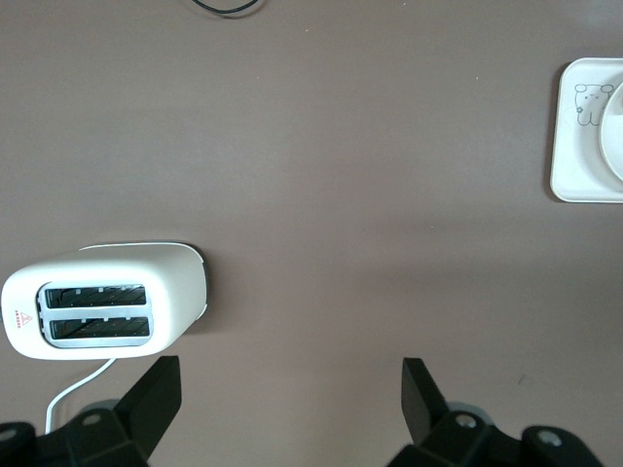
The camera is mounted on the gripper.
### Which has the lower depth value, the cream two-slot toaster at x=102, y=303 or the spot at x=231, y=100?
A. the cream two-slot toaster at x=102, y=303
B. the spot at x=231, y=100
A

### Tell me how far into the scene the spot at x=310, y=360 sits, measured from the camera.
A. 64.9 cm
B. 162.3 cm
C. 102.7 cm
D. 41.1 cm
A

### Estimate the distance that separates the cream two-slot toaster at x=102, y=303 and the spot at x=509, y=88.
A. 143.7 cm
B. 99.2 cm
C. 68.5 cm
D. 47.3 cm
C

### Please determine how far apart the spot at x=534, y=267 and the spot at x=310, y=360 are.
A. 23.7 cm
B. 71.3 cm
C. 41.1 cm
D. 13.6 cm
C

### How far off is the spot at x=534, y=267 from whoever took this picture?
A. 13.7 cm
B. 29.3 cm
C. 62.7 cm
C

### What's the range from the camera to the spot at x=595, y=324?
A. 63.9 cm
B. 139.7 cm
C. 305.4 cm
A

